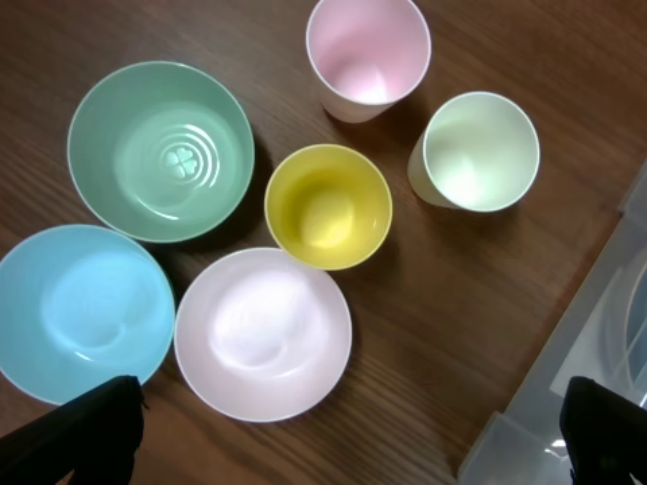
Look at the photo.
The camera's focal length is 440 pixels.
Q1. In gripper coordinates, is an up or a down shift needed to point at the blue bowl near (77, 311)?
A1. Move the gripper down.

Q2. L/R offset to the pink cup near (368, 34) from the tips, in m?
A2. It comes to 0.010 metres right.

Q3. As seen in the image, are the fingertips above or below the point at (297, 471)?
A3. The fingertips appear above the point at (297, 471) in the image.

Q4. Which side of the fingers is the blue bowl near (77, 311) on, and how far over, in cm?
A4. About 20.8 centimetres left.

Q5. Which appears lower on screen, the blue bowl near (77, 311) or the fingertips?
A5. The fingertips are lower in the photo.

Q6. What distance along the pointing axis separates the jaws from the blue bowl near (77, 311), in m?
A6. The blue bowl near (77, 311): 0.198 metres.

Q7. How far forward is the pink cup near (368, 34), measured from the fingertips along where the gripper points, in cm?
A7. About 28.1 centimetres, forward only.

